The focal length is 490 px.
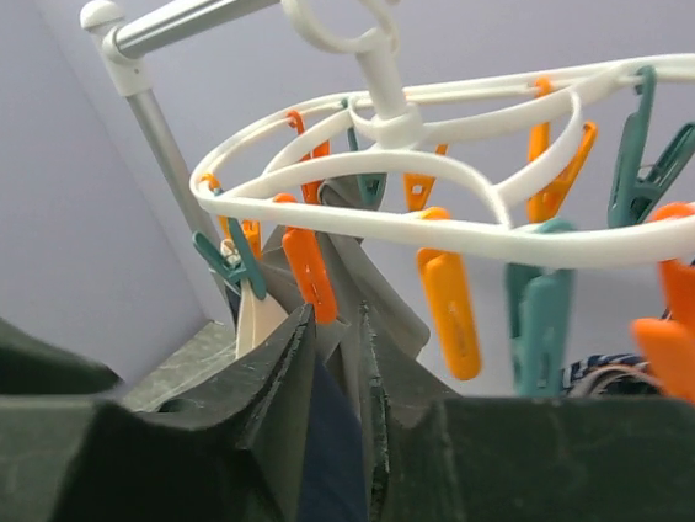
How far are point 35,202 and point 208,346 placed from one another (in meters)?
0.380

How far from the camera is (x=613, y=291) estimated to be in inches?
17.90

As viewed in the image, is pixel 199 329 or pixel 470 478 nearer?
pixel 470 478

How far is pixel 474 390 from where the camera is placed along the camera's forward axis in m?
0.652

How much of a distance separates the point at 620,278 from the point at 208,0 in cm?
41.1

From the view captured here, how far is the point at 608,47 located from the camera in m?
0.349

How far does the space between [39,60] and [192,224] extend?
0.557 m

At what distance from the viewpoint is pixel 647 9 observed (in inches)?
12.63

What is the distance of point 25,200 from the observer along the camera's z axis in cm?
74.5

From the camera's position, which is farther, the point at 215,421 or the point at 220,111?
the point at 220,111

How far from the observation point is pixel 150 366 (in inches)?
36.62

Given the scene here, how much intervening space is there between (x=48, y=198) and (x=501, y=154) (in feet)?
2.301

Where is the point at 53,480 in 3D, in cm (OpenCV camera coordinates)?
(-2.0, 1.5, 3.3)

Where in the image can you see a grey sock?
[367, 260]

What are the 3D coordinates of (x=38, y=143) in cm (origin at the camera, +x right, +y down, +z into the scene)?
(-48.4, -18.4, 75.2)

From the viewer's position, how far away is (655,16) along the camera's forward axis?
0.320 meters

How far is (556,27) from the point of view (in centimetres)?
35.9

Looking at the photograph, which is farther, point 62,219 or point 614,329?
point 62,219
